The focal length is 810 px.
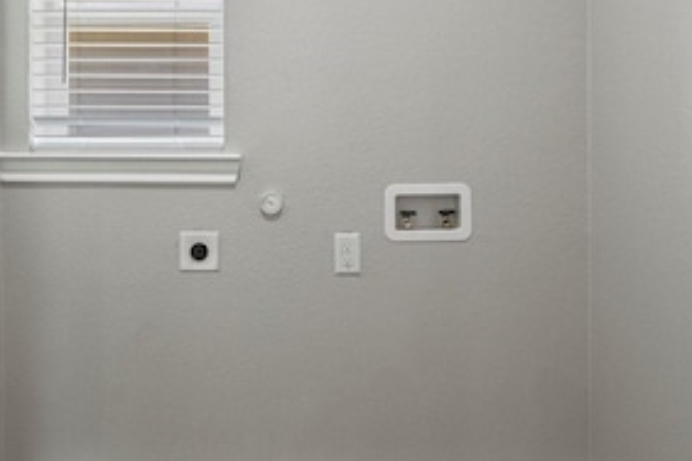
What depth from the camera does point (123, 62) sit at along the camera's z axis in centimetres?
226

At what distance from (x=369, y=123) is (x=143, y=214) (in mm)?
694

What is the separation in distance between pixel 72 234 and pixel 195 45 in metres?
0.64

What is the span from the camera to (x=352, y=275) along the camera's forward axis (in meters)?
2.34

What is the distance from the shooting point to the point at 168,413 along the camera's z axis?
233 cm

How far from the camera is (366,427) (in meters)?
2.38

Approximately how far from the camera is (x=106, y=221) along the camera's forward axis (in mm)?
2275

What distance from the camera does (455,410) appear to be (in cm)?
239

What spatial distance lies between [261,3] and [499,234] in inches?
37.1

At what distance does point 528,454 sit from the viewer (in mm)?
2418

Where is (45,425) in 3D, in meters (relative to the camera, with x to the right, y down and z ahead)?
(-0.86, 0.55, 2.31)

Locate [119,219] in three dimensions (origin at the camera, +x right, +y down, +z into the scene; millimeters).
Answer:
(-651, -34, 2277)

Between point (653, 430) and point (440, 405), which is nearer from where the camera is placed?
point (653, 430)

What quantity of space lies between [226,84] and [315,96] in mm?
254

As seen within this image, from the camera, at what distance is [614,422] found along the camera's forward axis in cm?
224

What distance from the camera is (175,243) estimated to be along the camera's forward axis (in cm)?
229

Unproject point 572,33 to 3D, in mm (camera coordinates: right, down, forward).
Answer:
(641, -567, 2317)

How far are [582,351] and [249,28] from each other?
1.33 m

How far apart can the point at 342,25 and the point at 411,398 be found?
3.54 ft
